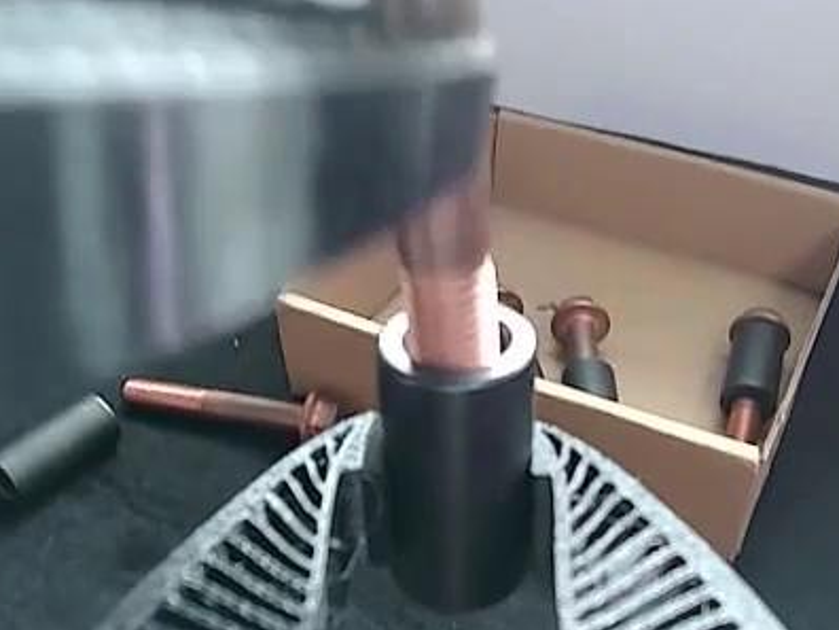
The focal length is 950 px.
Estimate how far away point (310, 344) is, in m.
0.297
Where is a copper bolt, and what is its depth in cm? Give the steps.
Position in the image: (581, 321)
Endpoints: (551, 327), (609, 327)
Apparent size = 609 − 551 = 58 px
Actual size ≈ 2.0 cm
Depth = focal length × actual size / apparent size = 950 × 2.0 / 58 = 32.8 cm
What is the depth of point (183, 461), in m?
0.296
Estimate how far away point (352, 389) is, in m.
0.300
